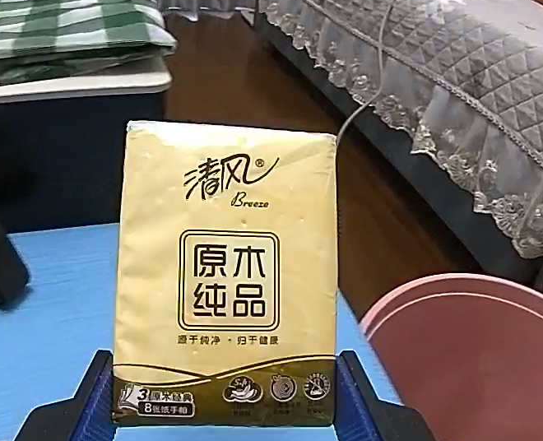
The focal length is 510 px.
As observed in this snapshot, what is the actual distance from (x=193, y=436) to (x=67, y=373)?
7.2 centimetres

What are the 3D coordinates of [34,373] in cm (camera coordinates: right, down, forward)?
(-11.7, 7.6, 22.5)

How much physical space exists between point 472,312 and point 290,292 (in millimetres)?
336

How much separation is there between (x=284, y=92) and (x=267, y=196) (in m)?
1.322

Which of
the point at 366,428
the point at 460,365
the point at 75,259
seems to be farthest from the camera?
the point at 460,365

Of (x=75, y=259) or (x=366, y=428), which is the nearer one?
(x=366, y=428)

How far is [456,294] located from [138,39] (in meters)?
0.304

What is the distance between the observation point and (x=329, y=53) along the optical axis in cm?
117.4

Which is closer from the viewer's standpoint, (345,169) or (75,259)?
(75,259)

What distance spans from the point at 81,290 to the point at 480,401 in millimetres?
376

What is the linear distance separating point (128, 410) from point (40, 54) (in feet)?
0.782

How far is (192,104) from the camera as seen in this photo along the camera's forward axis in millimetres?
1251

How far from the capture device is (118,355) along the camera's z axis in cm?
10.5

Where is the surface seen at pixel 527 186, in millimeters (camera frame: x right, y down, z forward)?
(358, -49, 642)

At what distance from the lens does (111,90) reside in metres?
0.274

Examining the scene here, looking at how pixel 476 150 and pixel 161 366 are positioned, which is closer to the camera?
pixel 161 366

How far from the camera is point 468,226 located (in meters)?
0.789

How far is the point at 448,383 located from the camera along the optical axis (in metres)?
0.440

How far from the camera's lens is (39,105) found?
0.862 ft

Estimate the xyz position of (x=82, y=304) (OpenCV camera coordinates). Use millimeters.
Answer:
(-105, 47, 267)

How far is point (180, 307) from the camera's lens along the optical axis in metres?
0.107

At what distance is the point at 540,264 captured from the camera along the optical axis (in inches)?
25.92

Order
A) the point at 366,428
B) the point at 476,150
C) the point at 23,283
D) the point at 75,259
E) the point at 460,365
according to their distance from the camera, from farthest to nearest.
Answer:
the point at 476,150
the point at 460,365
the point at 75,259
the point at 23,283
the point at 366,428
